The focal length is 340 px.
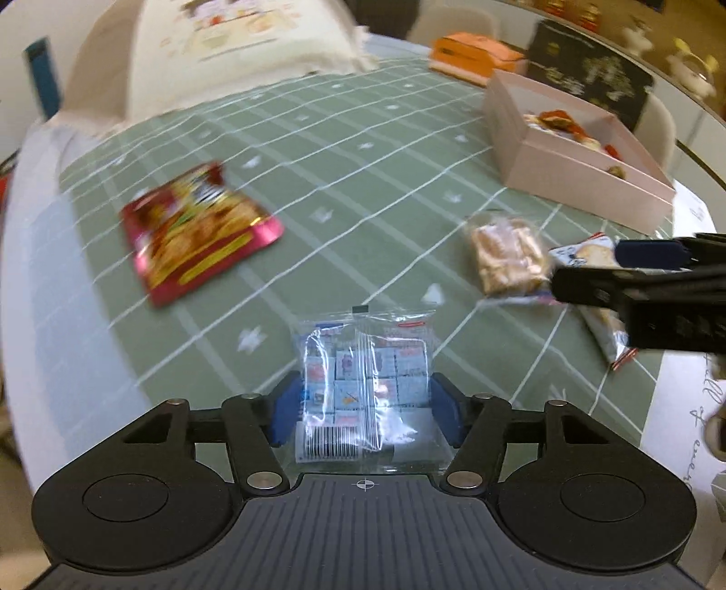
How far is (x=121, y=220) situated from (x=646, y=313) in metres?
0.347

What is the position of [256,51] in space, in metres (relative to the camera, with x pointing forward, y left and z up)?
(0.369, 0.152, 0.350)

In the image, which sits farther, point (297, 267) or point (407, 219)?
point (407, 219)

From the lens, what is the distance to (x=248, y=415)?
8.6 cm

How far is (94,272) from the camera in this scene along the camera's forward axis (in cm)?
19.4

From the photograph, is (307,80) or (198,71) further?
(307,80)

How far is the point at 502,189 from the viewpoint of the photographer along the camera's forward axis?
0.908ft

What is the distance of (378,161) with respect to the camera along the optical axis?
284 mm

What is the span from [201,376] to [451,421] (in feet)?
0.418

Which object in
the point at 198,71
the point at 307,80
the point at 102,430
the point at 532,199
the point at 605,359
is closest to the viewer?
the point at 102,430

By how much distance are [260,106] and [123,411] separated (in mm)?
358

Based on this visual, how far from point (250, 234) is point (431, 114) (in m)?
0.278

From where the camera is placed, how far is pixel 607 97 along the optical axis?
1.202 feet

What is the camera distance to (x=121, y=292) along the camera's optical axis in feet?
0.612

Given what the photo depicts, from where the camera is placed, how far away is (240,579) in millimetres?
35

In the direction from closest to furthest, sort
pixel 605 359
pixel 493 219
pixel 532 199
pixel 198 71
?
pixel 605 359 → pixel 493 219 → pixel 532 199 → pixel 198 71

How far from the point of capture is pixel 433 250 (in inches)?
8.84

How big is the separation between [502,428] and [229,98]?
468mm

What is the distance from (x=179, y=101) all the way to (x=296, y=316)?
0.383 metres

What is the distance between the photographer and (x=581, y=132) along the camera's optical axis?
31.7cm

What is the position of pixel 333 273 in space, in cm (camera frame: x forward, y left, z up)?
(20.7, 1.8, 1.6)

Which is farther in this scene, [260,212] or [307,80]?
[307,80]

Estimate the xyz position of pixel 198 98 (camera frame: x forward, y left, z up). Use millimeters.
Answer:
(360, 222, 271)
